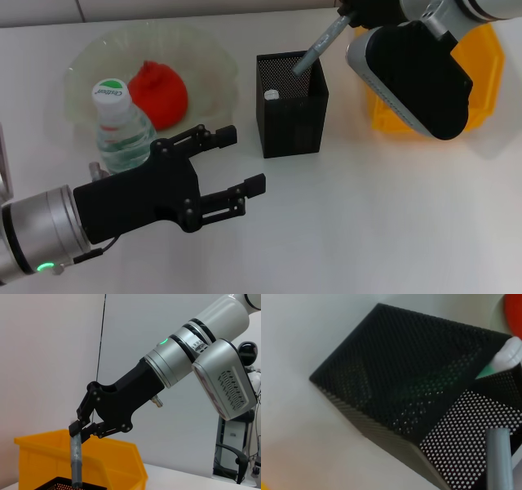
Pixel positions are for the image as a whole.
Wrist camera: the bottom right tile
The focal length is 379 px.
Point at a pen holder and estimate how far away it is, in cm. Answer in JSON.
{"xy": [425, 392], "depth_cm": 18.5}
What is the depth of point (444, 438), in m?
0.252
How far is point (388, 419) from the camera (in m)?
0.187
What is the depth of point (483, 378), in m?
0.235
